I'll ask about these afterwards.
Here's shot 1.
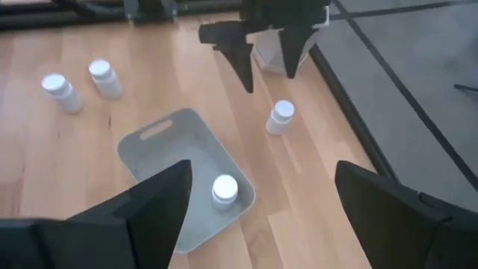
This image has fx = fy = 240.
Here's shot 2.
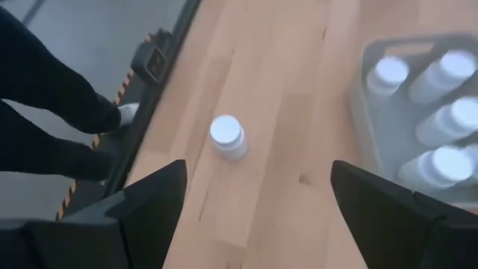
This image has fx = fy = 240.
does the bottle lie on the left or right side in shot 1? left
